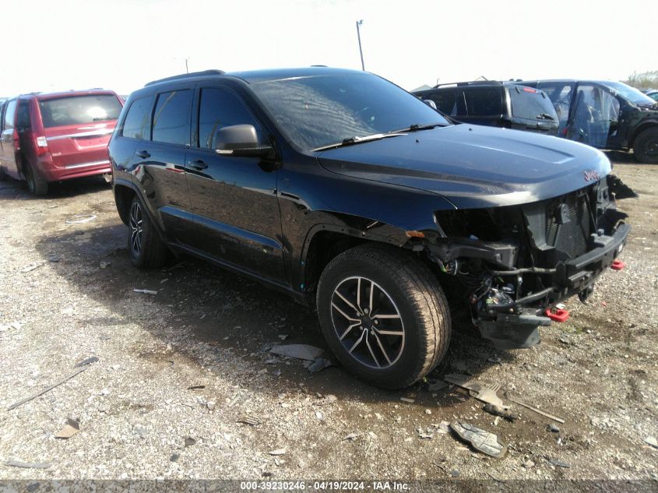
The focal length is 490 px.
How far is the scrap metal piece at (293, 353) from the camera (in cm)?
351.8
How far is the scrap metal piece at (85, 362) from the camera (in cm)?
356.1
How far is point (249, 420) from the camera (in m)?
2.824
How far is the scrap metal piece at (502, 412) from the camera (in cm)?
276.0
